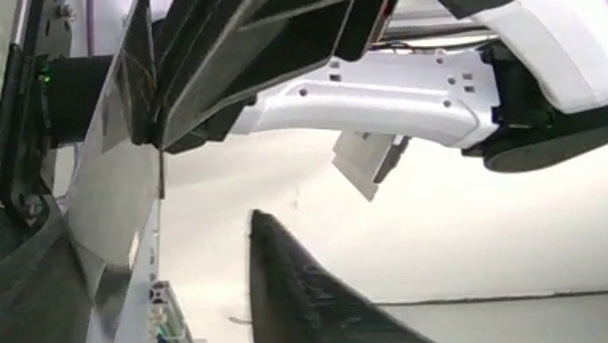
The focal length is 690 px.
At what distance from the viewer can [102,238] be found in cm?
14.4

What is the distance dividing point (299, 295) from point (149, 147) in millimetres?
89

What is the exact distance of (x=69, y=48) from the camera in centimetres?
55.0

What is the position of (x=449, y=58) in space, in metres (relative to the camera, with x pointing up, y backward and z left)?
(0.085, -0.529, -0.105)

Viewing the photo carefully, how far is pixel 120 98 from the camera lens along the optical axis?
0.489 ft

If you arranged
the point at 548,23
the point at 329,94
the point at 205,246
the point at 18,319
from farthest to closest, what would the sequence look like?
the point at 205,246, the point at 329,94, the point at 548,23, the point at 18,319

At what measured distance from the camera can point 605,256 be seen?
2.577m

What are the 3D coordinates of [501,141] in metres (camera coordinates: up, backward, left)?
(0.023, -0.528, -0.141)

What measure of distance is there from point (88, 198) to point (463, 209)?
6.862 feet

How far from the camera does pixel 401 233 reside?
228.6 centimetres

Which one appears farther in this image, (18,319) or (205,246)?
(205,246)

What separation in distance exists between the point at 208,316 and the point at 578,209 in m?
1.395

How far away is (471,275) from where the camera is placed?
2666 mm

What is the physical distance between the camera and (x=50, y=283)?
0.096 meters

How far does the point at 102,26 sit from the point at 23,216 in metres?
0.342

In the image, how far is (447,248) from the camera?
2.424 metres

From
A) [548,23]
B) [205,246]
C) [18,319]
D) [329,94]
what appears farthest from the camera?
[205,246]

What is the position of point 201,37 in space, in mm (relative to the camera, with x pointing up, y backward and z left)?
(33, -166, 25)

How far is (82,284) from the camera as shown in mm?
122

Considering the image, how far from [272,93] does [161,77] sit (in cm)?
31.2

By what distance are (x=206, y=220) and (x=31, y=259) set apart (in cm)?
194.2

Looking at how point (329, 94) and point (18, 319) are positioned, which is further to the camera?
point (329, 94)
